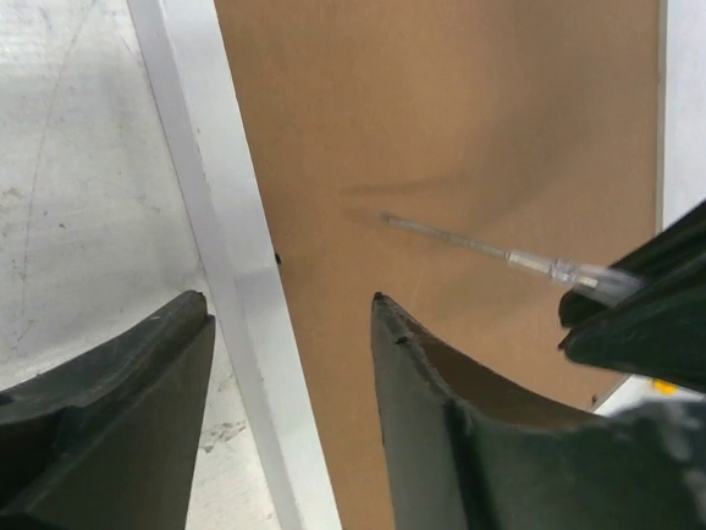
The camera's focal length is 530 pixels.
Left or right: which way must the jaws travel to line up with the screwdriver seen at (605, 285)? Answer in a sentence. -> It's right for the screwdriver seen at (605, 285).
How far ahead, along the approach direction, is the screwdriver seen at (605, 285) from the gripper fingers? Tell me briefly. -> Roughly 2.7cm ahead of the tips.
